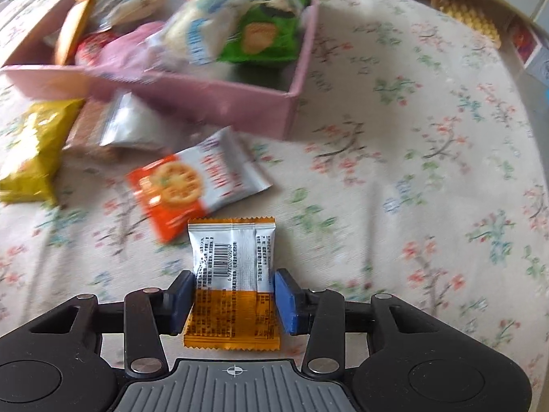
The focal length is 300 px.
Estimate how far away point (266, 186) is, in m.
0.182
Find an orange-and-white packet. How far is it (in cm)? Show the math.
Location: (234, 281)
Edges: (232, 218), (232, 350)
Span in the image = 350 - 218 = 132 px
True span: about 6.2 cm
Distance = focal length * true span / span in the image = 300 * 6.2 / 132 = 14.1 cm
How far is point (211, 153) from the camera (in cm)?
18.2
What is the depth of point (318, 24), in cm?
24.7
